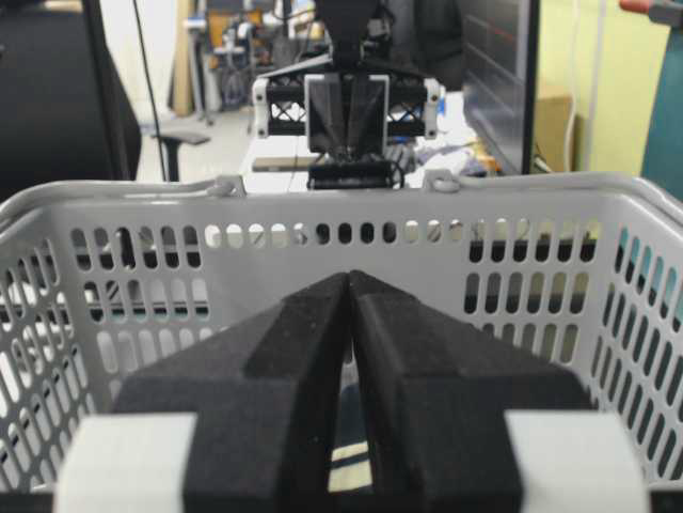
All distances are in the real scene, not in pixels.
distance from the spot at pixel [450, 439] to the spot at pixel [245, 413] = 0.9 in
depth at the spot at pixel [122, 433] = 3.2 in
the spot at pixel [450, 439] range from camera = 3.1 in
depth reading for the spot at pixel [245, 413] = 3.2 in
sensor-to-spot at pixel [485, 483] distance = 3.1 in
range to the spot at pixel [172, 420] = 3.2 in
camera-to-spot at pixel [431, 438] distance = 3.1 in
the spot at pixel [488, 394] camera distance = 3.2 in
